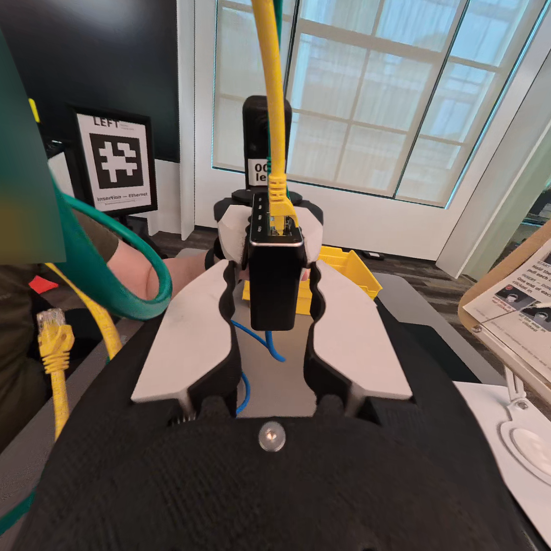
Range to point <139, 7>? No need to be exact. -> About 100 cm.
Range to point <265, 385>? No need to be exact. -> About 36 cm.
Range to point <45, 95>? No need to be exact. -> About 114 cm.
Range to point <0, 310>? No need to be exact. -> About 30 cm.
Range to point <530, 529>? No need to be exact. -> About 26 cm.
